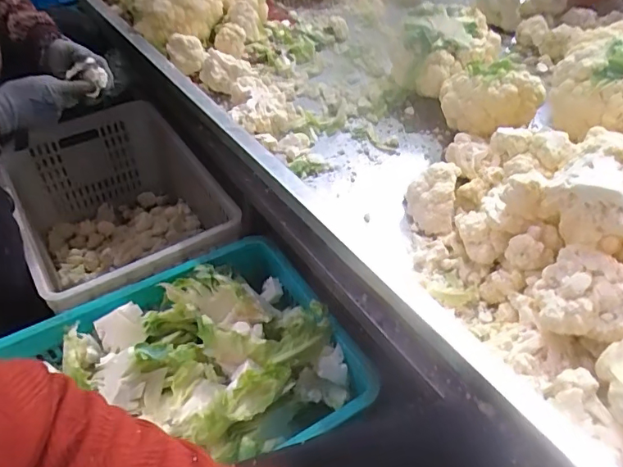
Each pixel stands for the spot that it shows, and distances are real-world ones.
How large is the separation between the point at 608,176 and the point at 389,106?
0.508 meters

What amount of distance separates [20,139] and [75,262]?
276mm

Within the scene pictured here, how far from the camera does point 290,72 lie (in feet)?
3.325

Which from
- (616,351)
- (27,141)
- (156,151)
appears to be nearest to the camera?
(616,351)

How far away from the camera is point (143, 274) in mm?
806

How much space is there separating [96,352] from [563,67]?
2.536ft

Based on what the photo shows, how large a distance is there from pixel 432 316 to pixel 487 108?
39.9cm

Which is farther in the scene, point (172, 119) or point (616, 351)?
point (172, 119)

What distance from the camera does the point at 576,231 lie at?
0.539 metres

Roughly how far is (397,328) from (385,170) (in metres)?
0.338

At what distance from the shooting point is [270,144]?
0.822 metres

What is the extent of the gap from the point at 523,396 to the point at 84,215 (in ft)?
3.470

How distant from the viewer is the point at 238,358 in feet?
2.242

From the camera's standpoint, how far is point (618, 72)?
659 mm

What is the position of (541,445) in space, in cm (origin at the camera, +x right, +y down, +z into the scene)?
(20.9, 19.3, 45.8)

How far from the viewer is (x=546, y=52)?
1.060 meters

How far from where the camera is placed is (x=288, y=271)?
0.839m

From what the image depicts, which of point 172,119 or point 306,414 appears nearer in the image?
point 306,414

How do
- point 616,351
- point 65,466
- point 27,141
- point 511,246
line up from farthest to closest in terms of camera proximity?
point 27,141 > point 511,246 > point 616,351 > point 65,466

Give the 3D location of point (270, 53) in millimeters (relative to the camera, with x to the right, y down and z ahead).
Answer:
(-86, -375, 1047)

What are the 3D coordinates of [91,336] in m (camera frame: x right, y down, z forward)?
(-0.319, 0.149, 0.726)

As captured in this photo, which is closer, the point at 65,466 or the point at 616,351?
the point at 65,466

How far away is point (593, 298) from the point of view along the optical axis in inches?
19.48
